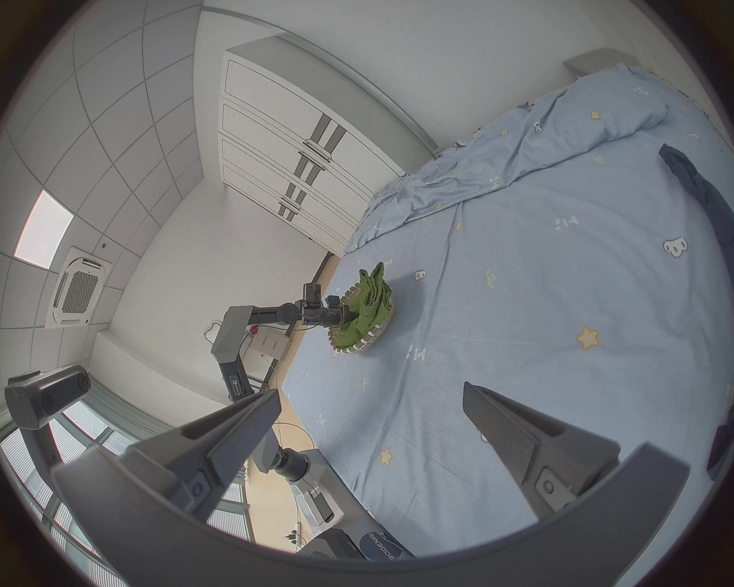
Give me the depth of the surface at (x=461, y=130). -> ~111.6 centimeters.
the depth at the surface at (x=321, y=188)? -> ~156.7 centimeters.
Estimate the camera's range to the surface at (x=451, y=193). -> ~62.3 centimeters.
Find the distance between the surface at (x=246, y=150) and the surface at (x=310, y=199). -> ~76.1 centimeters.
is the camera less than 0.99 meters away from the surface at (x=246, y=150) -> No.
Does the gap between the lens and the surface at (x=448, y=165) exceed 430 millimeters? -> Yes.
